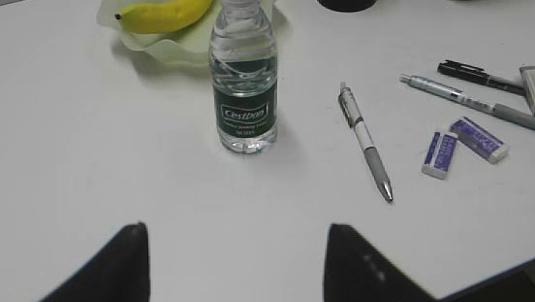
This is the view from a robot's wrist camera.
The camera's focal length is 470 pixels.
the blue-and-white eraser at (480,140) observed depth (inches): 17.1
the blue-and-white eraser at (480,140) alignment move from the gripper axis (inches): right: 8.9 and down: 3.6
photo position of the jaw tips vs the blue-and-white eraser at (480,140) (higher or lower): lower
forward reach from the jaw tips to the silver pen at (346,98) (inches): 14.5
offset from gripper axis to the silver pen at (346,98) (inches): right: 4.7 and down: 2.8
